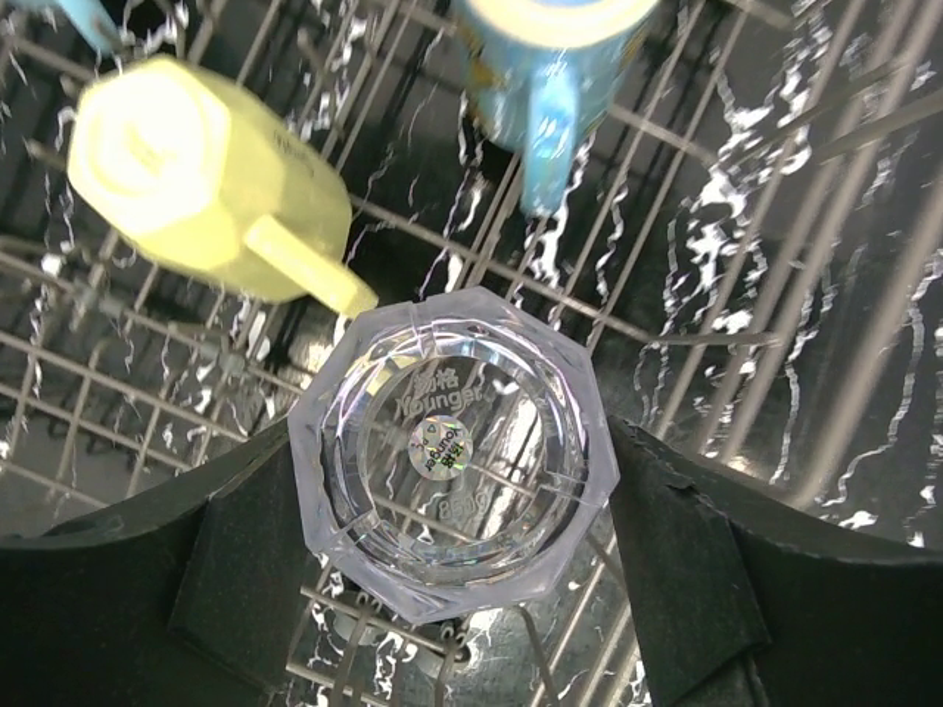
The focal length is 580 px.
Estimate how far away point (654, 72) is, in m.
0.355
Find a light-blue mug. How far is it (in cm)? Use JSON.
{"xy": [548, 68], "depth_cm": 21.4}
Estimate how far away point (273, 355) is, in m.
0.351
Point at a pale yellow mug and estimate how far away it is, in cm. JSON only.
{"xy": [199, 177], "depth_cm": 19.9}
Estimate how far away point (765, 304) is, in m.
0.363
